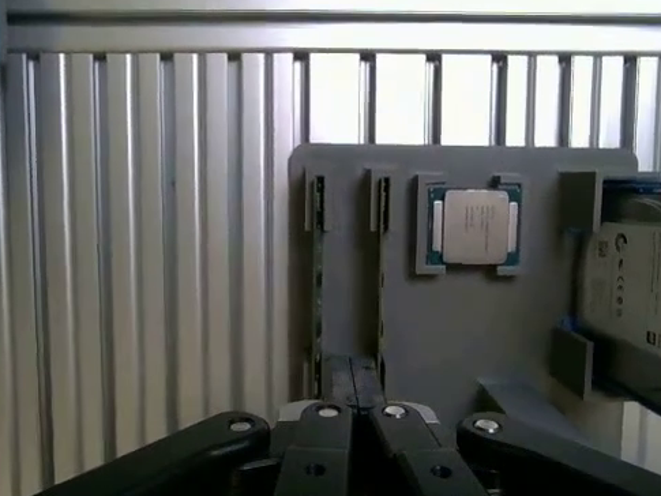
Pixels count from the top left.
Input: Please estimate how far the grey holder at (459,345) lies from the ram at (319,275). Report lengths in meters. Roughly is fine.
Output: Approx. 0.10 m.
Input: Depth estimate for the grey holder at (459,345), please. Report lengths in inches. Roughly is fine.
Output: Approx. 13 in.
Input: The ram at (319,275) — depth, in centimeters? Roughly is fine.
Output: Approx. 31 cm.
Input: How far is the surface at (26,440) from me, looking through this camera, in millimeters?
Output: Approx. 333 mm.
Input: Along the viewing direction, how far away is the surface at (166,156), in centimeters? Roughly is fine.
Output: Approx. 32 cm.
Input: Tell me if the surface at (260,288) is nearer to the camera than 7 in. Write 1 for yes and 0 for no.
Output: 0
